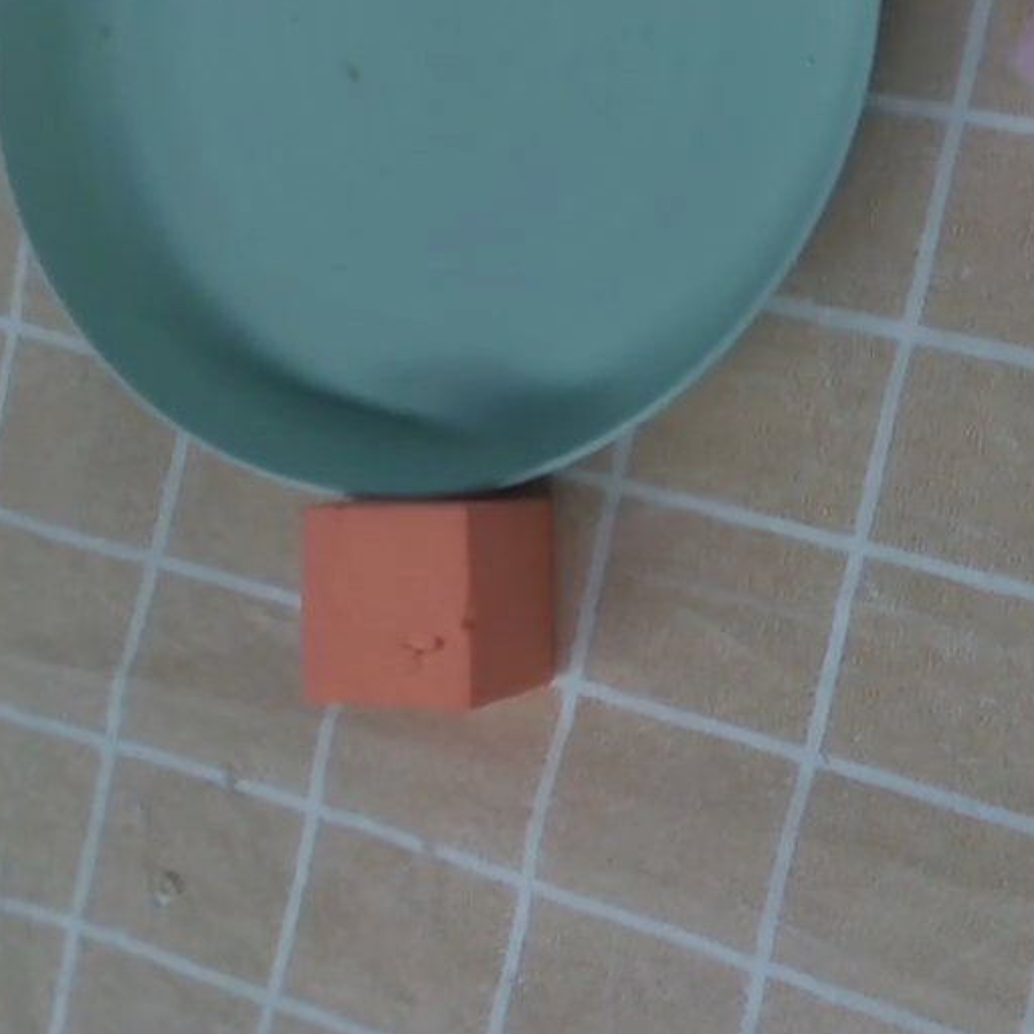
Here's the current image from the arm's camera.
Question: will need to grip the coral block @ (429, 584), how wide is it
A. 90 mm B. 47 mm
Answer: B. 47 mm

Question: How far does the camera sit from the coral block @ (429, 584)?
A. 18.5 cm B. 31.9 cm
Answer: B. 31.9 cm

